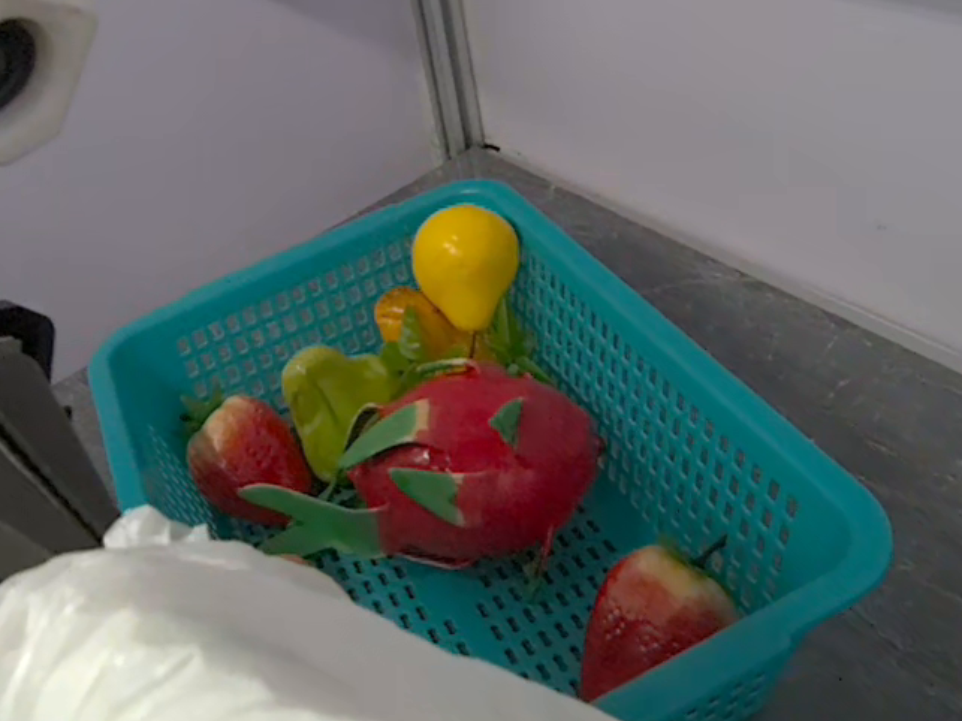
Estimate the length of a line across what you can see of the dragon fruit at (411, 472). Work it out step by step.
Real size ≈ 19.0 cm
Edge pixels: (244, 495), (600, 447)
Apparent size = sqrt((600 - 244)^2 + (495 - 447)^2) = 359 px
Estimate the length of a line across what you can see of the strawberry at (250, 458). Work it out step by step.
Real size ≈ 6.5 cm
Edge pixels: (250, 398), (250, 521)
Apparent size = 521 - 398 = 123 px
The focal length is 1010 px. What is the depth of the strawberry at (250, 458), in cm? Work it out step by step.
Depth = focal length * real size / apparent size = 1010 * 6.5 / 123 = 53.4 cm
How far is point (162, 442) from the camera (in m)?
0.572
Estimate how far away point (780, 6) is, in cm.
58.6
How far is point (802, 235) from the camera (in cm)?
64.3
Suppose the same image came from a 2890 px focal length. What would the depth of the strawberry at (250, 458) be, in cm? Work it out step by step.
Depth = focal length * real size / apparent size = 2890 * 6.5 / 123 = 152.7 cm
